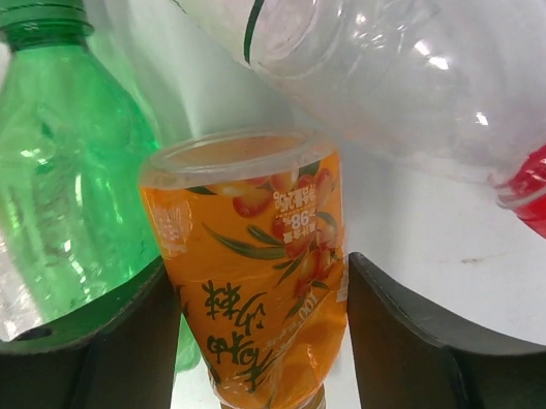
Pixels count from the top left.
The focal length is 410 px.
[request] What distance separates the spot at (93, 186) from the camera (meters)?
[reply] 0.133 meters
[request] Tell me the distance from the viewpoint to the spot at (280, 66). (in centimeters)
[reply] 10.2 centimeters
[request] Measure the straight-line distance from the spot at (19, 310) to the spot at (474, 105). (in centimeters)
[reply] 24.1 centimeters
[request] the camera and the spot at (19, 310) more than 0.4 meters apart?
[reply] no
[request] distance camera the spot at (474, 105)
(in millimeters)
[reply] 97 millimeters
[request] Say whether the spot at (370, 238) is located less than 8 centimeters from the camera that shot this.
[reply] no
